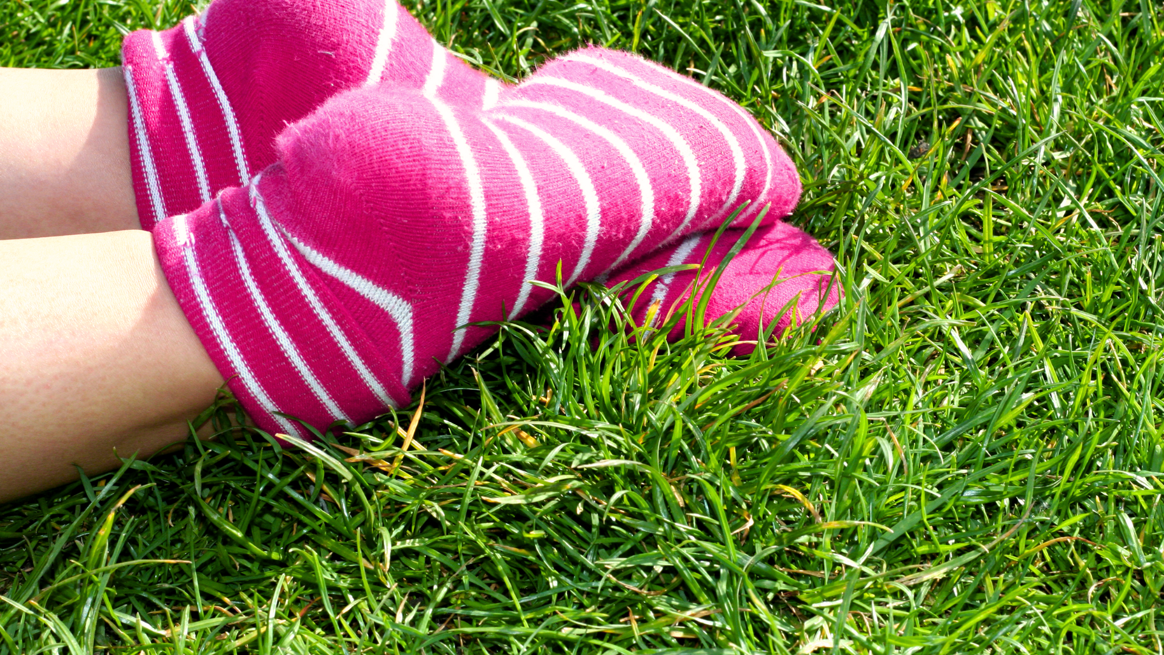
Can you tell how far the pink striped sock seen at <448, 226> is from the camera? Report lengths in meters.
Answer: approx. 0.554 meters
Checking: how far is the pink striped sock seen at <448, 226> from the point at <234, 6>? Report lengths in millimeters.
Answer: approx. 144 millimeters
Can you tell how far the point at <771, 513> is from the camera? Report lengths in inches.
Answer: approx. 22.0 inches
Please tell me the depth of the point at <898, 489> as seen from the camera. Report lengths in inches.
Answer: approx. 22.4 inches
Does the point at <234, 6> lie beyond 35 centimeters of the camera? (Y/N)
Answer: Y
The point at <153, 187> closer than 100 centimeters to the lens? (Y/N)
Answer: Y
